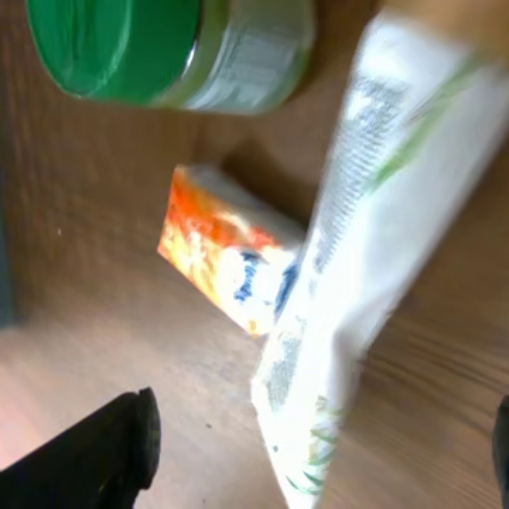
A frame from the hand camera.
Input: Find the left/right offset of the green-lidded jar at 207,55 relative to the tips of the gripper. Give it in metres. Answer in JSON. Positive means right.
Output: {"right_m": -0.035}
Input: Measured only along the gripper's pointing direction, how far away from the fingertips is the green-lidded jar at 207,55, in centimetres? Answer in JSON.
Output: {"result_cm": 8.7}
